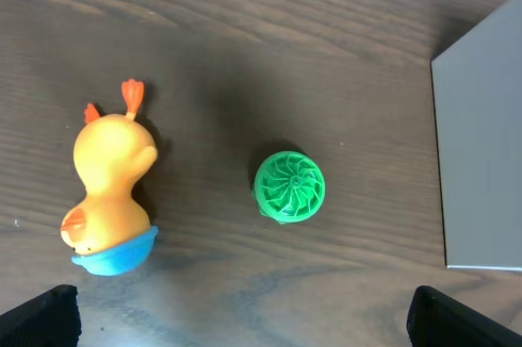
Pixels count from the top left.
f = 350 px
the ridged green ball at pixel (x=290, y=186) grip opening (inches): 2.1
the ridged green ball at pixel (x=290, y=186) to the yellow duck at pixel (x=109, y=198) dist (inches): 4.7
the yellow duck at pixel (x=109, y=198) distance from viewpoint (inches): 8.4
